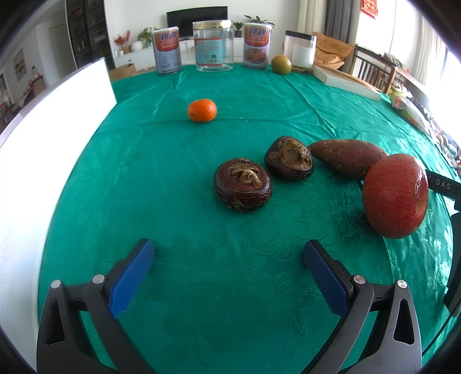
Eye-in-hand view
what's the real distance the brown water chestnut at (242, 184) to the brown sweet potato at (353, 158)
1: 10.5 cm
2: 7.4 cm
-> 1: 10.5 cm
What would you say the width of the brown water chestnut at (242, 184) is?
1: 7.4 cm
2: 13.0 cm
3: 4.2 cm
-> 3: 4.2 cm
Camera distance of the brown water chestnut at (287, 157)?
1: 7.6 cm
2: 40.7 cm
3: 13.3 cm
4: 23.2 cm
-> 3: 13.3 cm
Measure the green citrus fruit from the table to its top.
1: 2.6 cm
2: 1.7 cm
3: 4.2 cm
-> 3: 4.2 cm
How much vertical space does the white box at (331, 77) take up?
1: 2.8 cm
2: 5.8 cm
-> 1: 2.8 cm
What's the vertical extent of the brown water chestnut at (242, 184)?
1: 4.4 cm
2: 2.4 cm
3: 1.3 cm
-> 2: 2.4 cm
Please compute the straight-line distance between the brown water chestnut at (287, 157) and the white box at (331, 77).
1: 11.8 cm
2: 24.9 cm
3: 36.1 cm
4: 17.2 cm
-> 3: 36.1 cm
